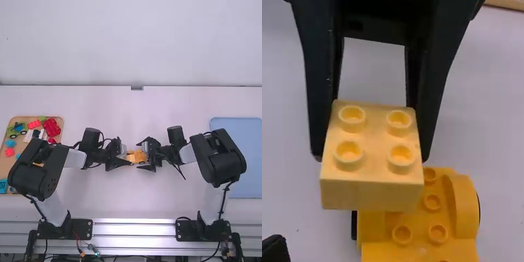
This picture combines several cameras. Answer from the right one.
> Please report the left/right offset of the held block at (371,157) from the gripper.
Left: 1.5 cm.
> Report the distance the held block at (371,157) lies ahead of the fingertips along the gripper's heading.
0.7 cm.
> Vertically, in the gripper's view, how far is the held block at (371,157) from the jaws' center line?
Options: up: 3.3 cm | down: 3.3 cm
up: 3.3 cm
